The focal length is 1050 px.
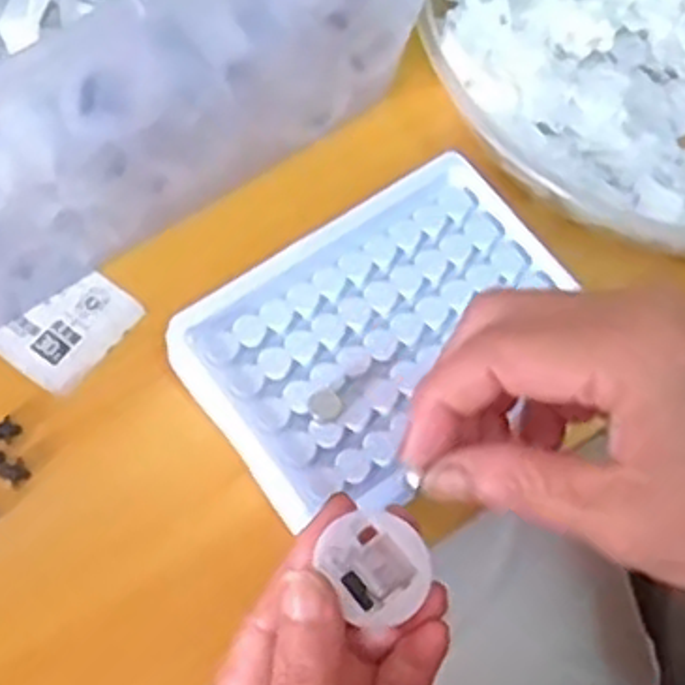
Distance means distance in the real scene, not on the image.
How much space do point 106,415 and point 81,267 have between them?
0.202 ft

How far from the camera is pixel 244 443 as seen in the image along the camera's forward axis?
367 mm

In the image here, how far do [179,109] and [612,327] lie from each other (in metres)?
0.172

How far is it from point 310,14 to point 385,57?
0.066 metres

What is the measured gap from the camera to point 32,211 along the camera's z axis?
1.130ft

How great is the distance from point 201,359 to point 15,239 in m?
0.074

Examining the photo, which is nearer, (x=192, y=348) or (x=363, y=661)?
(x=363, y=661)

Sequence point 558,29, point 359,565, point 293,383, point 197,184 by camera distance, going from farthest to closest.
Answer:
point 558,29 → point 197,184 → point 293,383 → point 359,565

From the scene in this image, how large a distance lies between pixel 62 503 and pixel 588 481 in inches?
7.60

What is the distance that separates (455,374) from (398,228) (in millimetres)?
136

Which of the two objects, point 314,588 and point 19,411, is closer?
point 314,588

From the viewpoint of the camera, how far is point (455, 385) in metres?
0.269

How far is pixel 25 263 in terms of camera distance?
1.224 ft

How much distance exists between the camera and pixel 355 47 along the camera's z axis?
404 millimetres

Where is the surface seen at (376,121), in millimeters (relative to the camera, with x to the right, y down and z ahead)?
(14, -93, 452)

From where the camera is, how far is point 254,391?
14.29 inches

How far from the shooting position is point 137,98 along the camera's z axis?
33.8 cm

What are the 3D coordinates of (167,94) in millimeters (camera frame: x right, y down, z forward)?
(-57, -80, 346)

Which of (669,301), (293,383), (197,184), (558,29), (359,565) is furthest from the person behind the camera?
(558,29)

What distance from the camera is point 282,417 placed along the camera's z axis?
359 millimetres

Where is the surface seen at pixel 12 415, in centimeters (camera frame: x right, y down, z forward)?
(-12.1, 2.7, 38.1)

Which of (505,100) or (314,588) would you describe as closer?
(314,588)

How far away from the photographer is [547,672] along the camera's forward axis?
0.392 m
